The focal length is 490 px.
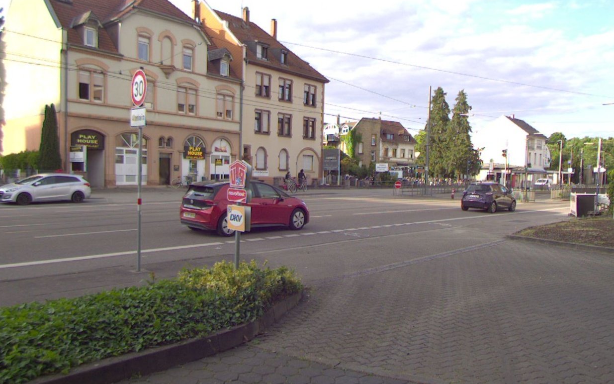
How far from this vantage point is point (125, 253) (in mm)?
10267

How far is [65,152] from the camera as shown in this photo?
32807mm

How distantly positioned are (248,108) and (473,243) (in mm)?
35370

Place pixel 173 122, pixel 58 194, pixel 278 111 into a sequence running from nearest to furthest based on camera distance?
pixel 58 194 < pixel 173 122 < pixel 278 111

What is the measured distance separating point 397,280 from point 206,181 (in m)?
7.05

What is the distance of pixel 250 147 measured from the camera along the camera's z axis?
150 ft

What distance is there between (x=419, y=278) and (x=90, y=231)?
898 cm

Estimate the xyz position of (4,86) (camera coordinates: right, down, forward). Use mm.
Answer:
(-23841, -7935, 38331)

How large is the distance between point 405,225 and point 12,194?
18743 mm

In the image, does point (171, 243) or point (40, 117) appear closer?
point (171, 243)

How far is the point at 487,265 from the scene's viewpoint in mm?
9286

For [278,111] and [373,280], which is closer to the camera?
[373,280]

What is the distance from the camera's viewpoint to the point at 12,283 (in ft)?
23.1

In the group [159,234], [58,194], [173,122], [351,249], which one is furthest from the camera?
[173,122]

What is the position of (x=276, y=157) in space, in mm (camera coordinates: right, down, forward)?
(-3078, -3232, 48721)

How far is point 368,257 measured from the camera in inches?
412

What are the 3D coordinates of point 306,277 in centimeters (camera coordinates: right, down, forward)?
(-1, 140, 826)

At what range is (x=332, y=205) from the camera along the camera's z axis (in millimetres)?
24279

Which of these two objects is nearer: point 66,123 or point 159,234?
point 159,234

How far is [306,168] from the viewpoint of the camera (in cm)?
5232

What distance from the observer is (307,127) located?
52.2m

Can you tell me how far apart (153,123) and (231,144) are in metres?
8.18

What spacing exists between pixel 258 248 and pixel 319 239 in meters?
2.38
